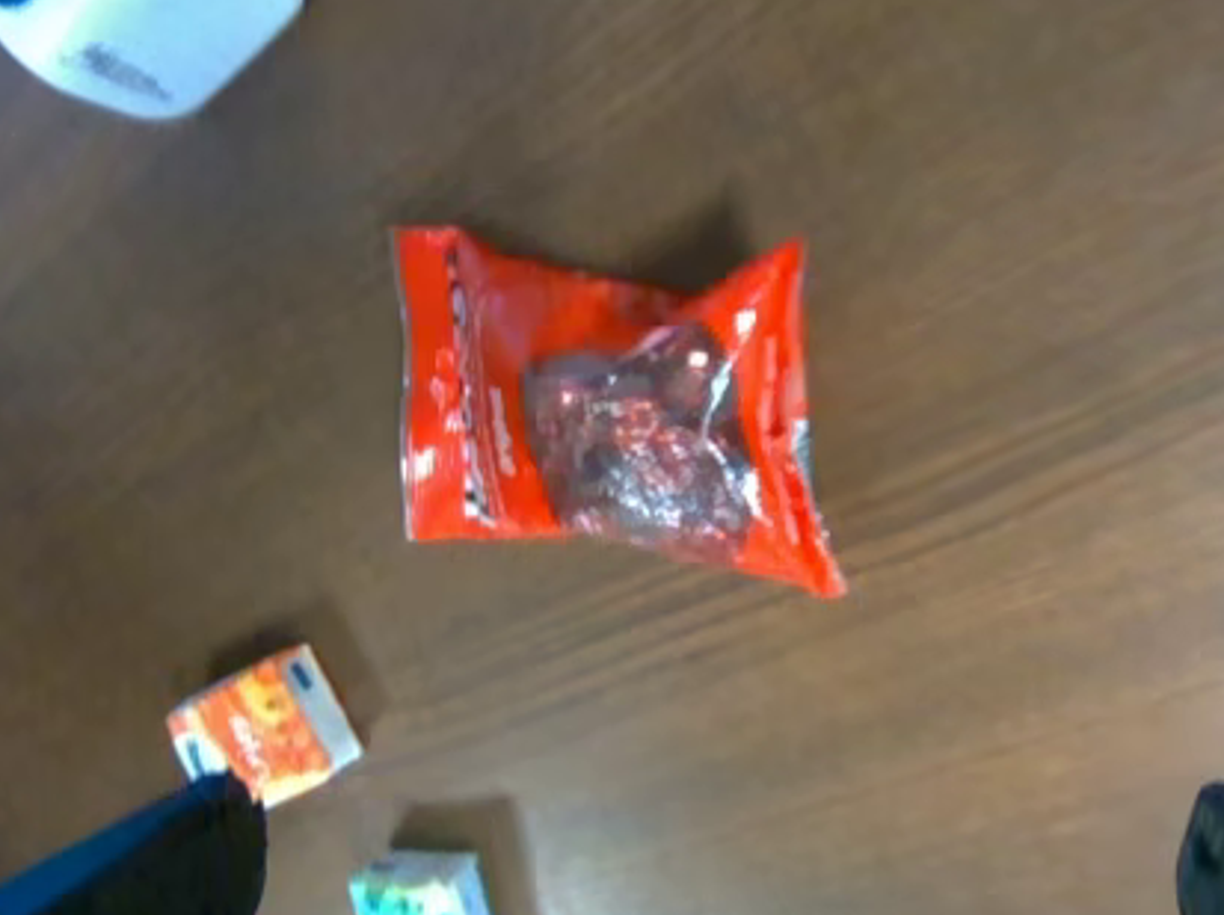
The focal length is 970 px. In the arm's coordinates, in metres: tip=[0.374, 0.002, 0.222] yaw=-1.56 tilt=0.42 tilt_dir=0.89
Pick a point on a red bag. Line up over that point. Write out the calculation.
Red bag: at (603, 395)
Spot straight below the gripper: (952, 475)
Gap right in the image ≈ -0.099 m
Gap up in the image ≈ 0.026 m
Image right, in the arm's axes = (cos(yaw), sin(yaw)) = (cos(-1.56), sin(-1.56)) = (0.011, -1.000)
Image up, in the arm's axes = (-sin(yaw), cos(yaw)) = (1.000, 0.011)
Move = gap right * image right + gap up * image up = -0.099 * (0.011, -1.000) + 0.026 * (1.000, 0.011) = (0.025, 0.099) m
Goal = tip + move = (0.374, 0.002) + (0.025, 0.099) = (0.399, 0.101) m
Length of the move = sqrt(0.025^2 + 0.099^2) = 0.102 m
Lined up to begin with (within 0.02 m)? 0.102 >= 0.02, so no
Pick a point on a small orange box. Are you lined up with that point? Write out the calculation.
Small orange box: at (262, 729)
Spot straight below the gripper: (952, 475)
Gap right in the image ≈ -0.267 m
Gap up in the image ≈ -0.116 m
Image right, in the arm's axes = (cos(yaw), sin(yaw)) = (cos(-1.56), sin(-1.56)) = (0.011, -1.000)
Image up, in the arm's axes = (-sin(yaw), cos(yaw)) = (1.000, 0.011)
Move = gap right * image right + gap up * image up = -0.267 * (0.011, -1.000) + (-0.116) * (1.000, 0.011) = (-0.119, 0.266) m
Goal = tip + move = (0.374, 0.002) + (-0.119, 0.266) = (0.255, 0.268) m
Length of the move = sqrt((-0.119)^2 + 0.266^2) = 0.291 m
Lined up (within 0.02 m)? 0.291 >= 0.02, so no
